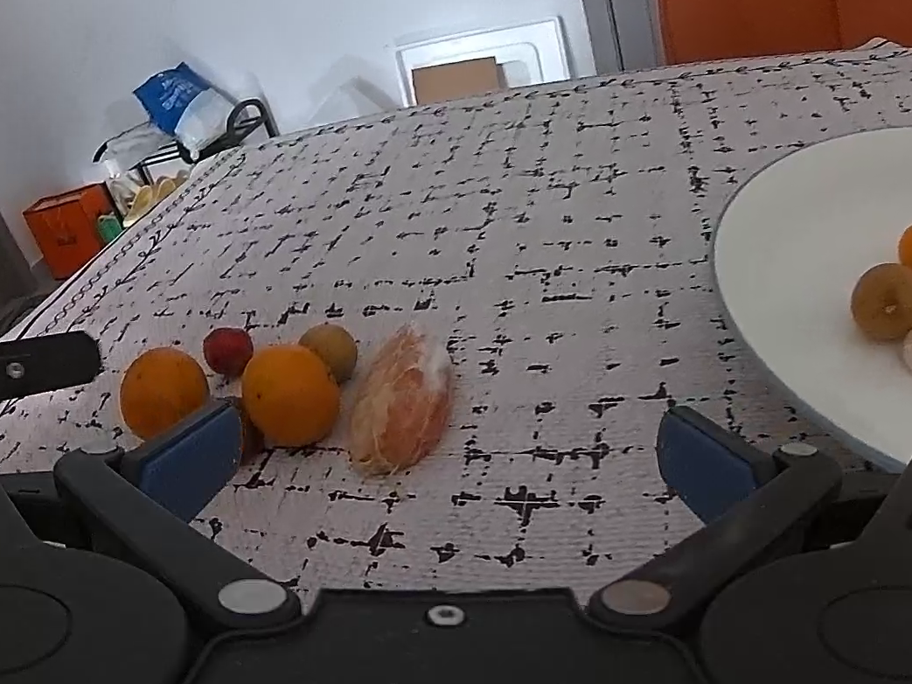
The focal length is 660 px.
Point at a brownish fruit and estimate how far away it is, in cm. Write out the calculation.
Pixel: (330, 350)
Endpoints: (313, 327), (354, 369)
Size in the image = √((354 − 313)² + (369 − 327)²) = 59 px
Actual size ≈ 2.4 cm
Depth = focal length × actual size ÷ size in the image = 660 × 2.4 ÷ 59 = 26.8 cm
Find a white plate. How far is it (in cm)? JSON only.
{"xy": [822, 201], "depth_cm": 24.0}
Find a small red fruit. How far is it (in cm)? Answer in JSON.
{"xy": [229, 352], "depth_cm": 28.3}
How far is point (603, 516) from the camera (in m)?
0.178
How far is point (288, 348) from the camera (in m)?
0.241
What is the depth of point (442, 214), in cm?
36.1
